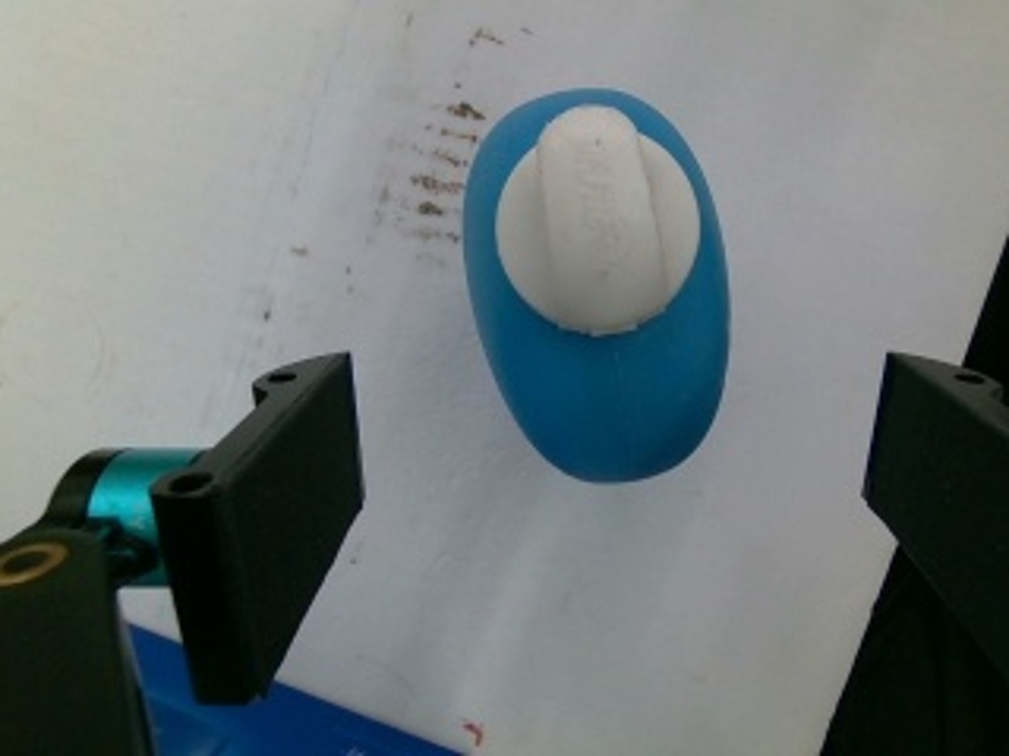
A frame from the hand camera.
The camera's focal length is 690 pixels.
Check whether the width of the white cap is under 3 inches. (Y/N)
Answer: Y
